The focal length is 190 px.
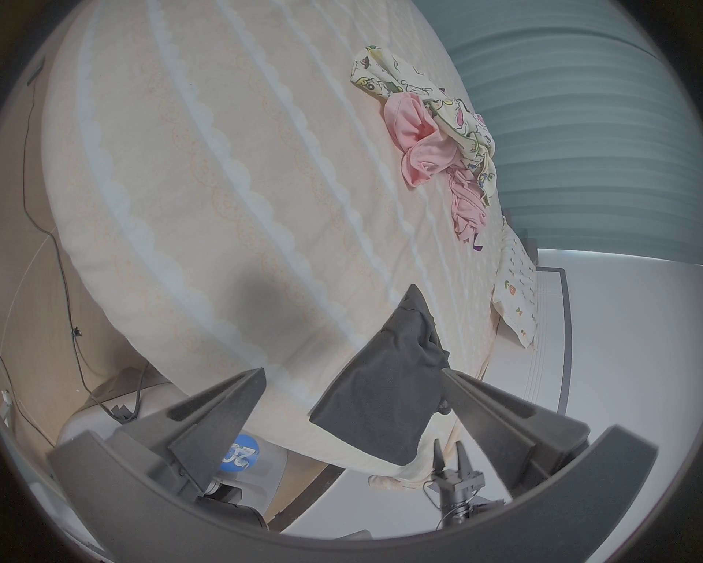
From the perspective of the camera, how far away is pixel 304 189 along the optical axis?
0.492 ft

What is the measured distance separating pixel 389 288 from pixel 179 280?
0.692 ft

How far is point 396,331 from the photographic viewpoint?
8.36 inches

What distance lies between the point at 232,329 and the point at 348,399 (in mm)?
132

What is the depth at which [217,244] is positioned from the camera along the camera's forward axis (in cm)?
11.0

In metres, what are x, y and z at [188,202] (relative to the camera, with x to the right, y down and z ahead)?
(-0.105, -0.051, 0.094)

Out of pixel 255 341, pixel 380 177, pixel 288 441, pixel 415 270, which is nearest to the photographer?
pixel 255 341

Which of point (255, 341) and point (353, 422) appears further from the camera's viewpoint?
point (353, 422)

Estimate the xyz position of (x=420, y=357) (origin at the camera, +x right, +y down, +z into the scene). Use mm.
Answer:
(90, 98, 229)

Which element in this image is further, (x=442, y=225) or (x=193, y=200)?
(x=442, y=225)

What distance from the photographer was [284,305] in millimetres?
146

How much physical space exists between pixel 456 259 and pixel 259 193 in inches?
15.90

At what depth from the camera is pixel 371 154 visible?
198 mm

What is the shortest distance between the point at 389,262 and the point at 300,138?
167 millimetres

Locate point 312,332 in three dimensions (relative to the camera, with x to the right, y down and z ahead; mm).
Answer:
(-34, 46, 166)

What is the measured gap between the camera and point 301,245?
0.153m

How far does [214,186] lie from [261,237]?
1.95 inches

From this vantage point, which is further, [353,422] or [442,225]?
[442,225]

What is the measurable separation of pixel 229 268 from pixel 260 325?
4.8 centimetres

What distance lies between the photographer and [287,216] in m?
0.143

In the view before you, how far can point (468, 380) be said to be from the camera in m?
0.070

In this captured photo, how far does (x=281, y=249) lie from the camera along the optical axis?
0.465 ft

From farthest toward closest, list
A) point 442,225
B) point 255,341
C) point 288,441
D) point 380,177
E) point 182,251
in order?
point 442,225, point 380,177, point 288,441, point 255,341, point 182,251
